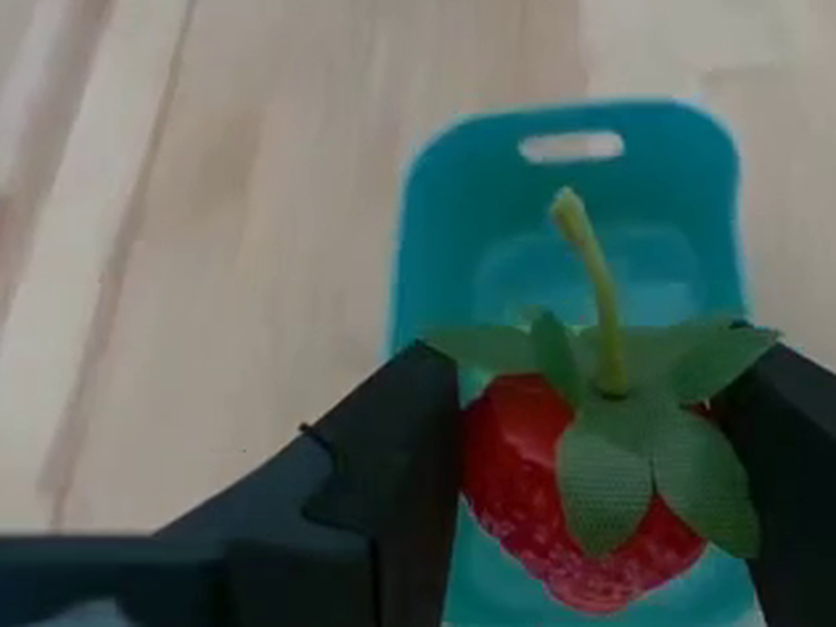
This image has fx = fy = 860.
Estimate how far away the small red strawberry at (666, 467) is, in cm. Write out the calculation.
Physical size: about 3.6 cm
Edge pixels: (512, 328), (755, 548)
Size in the image = sqrt((755 - 512)^2 + (548 - 328)^2) = 328 px
Distance from the camera = focal length * physical size / size in the image = 860 * 3.6 / 328 = 9.4 cm
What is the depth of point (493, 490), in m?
0.094
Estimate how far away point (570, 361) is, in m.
0.097
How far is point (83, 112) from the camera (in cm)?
39.4
